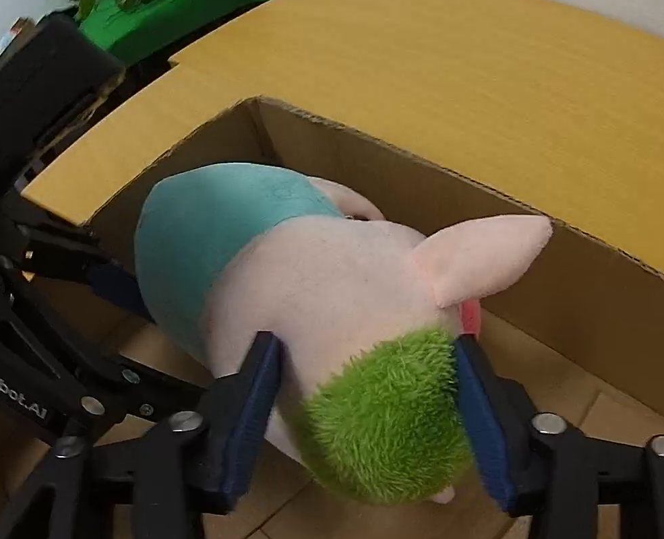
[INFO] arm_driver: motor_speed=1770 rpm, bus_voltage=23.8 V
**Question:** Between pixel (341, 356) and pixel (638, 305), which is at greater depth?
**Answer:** pixel (638, 305)

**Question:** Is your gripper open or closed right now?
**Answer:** Open, around the toy

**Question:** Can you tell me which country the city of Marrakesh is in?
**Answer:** Morocco

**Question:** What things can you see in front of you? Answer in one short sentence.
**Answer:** I can see a pink, teal and green plush toy, a cardboard box, a light wooden table, something green in the background, and black robot gripper parts.

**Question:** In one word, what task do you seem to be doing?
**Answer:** Grasping

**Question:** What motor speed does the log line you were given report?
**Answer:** 1770 rpm

